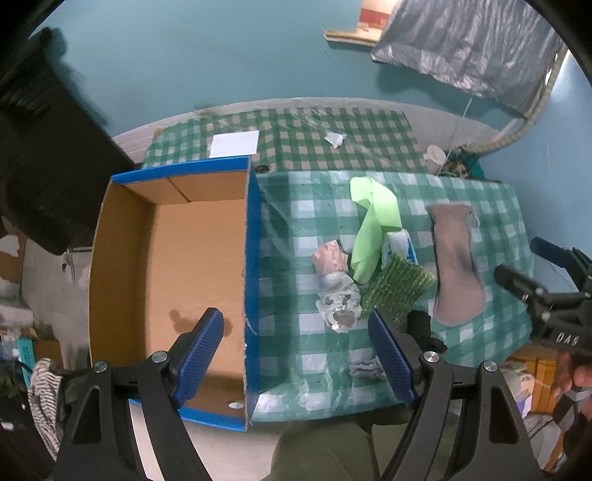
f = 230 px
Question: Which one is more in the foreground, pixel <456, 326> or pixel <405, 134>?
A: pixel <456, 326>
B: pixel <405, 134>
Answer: A

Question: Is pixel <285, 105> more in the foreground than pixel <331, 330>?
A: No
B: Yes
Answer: A

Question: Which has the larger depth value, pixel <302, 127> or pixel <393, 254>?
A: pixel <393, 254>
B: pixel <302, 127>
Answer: B

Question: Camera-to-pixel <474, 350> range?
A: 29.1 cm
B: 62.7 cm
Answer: A

